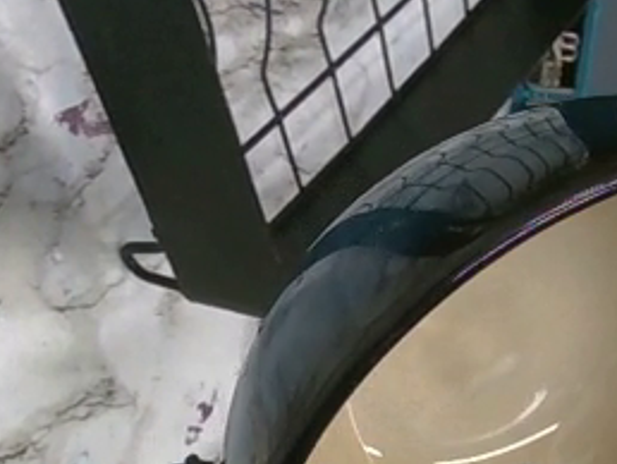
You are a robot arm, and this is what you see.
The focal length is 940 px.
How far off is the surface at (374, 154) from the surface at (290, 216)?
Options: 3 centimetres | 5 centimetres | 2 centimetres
5 centimetres

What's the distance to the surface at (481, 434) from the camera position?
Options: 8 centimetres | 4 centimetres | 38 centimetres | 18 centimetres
18 centimetres

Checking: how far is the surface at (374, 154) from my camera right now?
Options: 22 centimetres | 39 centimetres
39 centimetres

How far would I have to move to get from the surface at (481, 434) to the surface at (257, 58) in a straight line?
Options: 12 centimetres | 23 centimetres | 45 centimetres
23 centimetres

